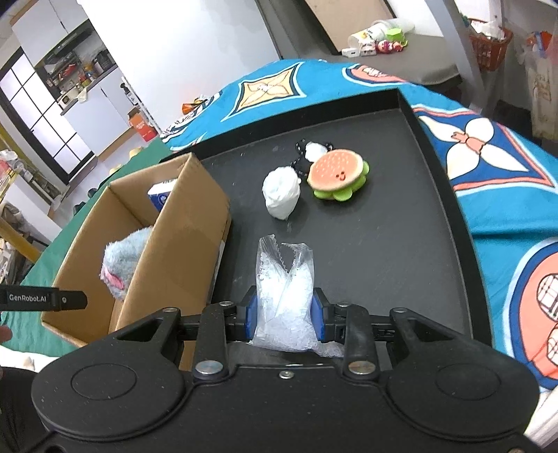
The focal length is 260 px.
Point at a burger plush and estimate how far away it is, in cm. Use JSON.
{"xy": [340, 172], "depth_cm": 23.7}
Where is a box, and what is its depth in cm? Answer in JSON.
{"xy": [181, 257], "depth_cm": 19.4}
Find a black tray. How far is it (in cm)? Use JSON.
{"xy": [394, 246], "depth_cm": 21.0}
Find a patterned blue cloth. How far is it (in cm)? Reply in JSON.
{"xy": [502, 178], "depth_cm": 20.0}
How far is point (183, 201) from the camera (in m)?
0.207
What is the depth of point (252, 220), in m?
0.285
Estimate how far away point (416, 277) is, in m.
0.188
